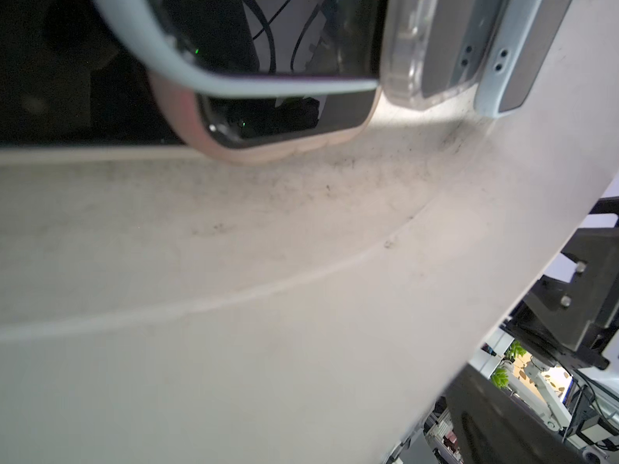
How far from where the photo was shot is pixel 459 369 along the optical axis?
92 millimetres

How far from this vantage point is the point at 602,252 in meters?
0.135

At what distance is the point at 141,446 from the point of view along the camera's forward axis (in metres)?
0.072

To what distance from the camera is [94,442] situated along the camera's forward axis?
0.070 metres

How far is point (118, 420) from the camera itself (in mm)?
73

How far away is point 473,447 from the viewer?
8.2cm

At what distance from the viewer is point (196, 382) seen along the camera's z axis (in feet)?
0.269

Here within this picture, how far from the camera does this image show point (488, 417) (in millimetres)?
75

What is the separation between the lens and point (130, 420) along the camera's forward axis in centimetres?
7.4
